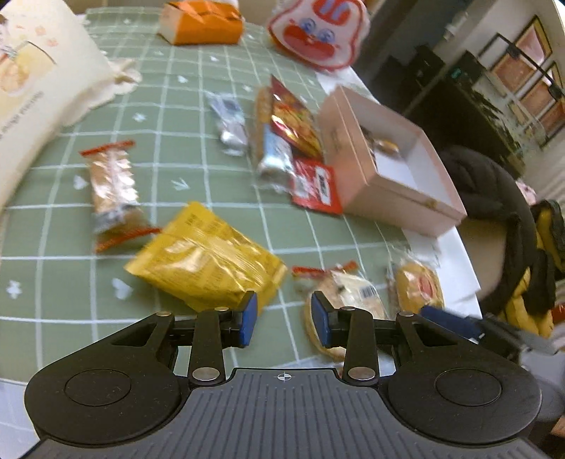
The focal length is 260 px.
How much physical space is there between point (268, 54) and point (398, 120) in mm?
301

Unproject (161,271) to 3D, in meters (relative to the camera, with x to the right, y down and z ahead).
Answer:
(-0.080, 0.026, 0.160)

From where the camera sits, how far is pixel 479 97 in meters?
1.512

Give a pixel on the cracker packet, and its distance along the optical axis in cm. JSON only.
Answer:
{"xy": [348, 288], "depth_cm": 20.3}

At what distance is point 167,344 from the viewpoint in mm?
77

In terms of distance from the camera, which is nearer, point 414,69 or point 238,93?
point 238,93

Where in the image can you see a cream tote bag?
[31, 92]

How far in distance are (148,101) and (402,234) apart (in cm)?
36.8

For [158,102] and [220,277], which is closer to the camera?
[220,277]

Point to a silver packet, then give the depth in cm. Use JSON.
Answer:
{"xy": [230, 119], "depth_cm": 29.2}

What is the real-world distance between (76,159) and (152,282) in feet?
0.511

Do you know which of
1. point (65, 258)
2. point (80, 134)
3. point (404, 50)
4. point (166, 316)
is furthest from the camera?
point (404, 50)

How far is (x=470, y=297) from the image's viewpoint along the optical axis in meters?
0.339

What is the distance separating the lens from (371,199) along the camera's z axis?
0.280 m

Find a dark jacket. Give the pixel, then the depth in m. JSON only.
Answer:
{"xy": [491, 184], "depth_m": 0.566}

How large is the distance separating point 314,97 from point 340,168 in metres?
0.207

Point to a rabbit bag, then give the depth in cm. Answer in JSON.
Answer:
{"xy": [317, 31], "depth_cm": 44.3}

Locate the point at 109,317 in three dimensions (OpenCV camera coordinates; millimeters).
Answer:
(-121, 60, 149)

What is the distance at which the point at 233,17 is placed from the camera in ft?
1.277

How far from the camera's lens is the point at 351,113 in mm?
303

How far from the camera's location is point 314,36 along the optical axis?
0.452 metres

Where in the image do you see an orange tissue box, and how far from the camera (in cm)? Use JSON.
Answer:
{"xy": [201, 21], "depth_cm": 34.0}

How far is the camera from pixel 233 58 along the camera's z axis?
40.0 centimetres
